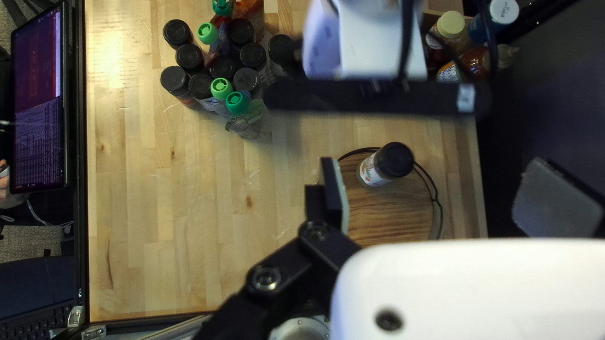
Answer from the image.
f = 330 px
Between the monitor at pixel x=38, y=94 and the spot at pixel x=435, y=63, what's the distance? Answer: 75.0 centimeters
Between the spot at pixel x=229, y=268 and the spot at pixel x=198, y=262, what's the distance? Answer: 5.9 centimeters
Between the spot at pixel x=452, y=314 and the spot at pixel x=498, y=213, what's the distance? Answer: 89.9 centimeters
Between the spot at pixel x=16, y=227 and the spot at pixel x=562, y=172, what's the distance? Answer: 192.7 centimeters
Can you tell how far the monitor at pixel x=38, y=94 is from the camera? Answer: 66.2 centimeters
